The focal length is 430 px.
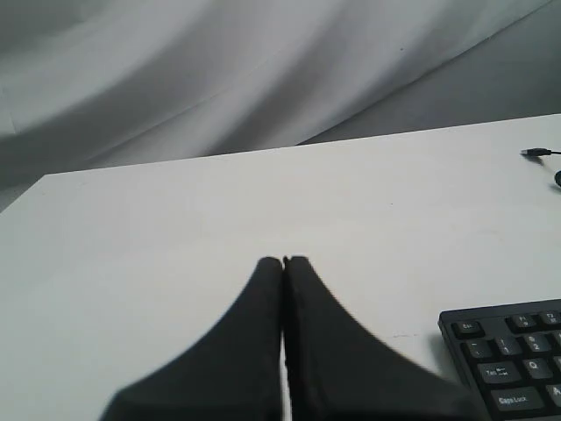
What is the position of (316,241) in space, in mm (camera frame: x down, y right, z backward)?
(53, 39, -455)

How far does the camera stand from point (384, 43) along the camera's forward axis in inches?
36.79

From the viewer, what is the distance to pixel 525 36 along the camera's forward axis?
92.8 cm

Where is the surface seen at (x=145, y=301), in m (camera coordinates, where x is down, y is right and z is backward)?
(0.104, -0.125, -0.408)

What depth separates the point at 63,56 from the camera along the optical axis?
0.91 meters

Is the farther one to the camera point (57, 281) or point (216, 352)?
point (57, 281)

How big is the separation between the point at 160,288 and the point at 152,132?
660mm

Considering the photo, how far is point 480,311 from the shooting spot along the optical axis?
303 mm

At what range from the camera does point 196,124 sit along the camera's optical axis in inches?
39.62

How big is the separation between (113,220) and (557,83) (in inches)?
37.49

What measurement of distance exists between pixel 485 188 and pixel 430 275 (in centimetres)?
16.8

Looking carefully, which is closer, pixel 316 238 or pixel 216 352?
pixel 216 352

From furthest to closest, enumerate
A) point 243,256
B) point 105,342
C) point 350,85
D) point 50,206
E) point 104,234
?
point 350,85 > point 50,206 > point 104,234 > point 243,256 > point 105,342

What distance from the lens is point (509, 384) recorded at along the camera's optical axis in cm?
25.8

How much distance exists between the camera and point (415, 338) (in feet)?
1.07

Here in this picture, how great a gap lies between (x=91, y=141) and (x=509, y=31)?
95.4 centimetres

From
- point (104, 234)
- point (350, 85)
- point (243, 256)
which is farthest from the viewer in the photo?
point (350, 85)

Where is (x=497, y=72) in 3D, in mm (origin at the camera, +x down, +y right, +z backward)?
(-263, 484, -965)

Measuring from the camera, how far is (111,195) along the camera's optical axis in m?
0.61

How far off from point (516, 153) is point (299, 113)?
0.54 m

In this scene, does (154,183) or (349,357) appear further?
(154,183)

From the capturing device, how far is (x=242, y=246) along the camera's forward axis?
46.7cm

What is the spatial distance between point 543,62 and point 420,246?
2.487 feet
